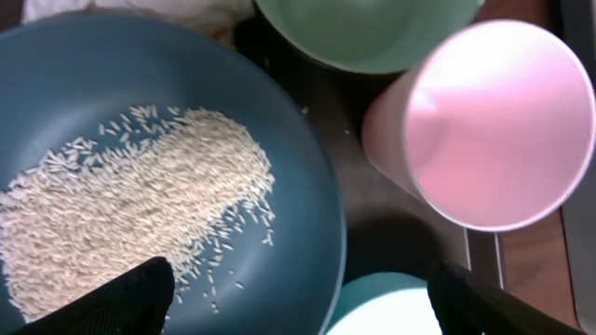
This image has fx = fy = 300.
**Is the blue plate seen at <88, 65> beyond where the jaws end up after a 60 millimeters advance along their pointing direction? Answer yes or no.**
yes

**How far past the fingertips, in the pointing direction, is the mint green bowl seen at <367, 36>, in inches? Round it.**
5 inches

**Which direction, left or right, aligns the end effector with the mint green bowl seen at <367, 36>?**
right

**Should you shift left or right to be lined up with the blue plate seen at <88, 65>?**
left

